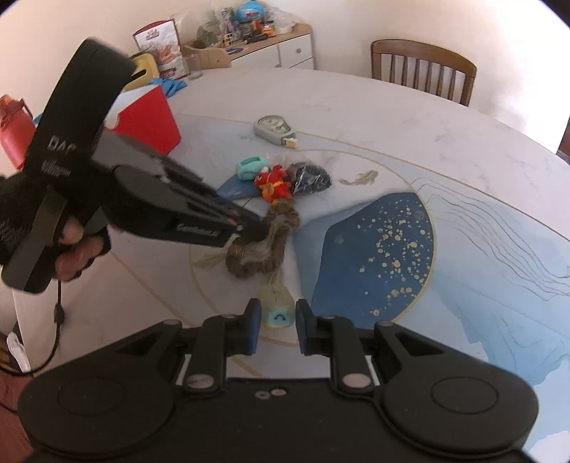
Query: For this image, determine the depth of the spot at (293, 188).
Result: about 258 mm
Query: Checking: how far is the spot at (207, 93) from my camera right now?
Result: about 544 mm
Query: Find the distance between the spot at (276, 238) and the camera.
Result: about 222 mm
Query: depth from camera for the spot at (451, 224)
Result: about 227 mm
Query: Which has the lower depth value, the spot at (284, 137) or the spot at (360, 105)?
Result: the spot at (284, 137)
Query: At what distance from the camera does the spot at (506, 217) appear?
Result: about 220 mm
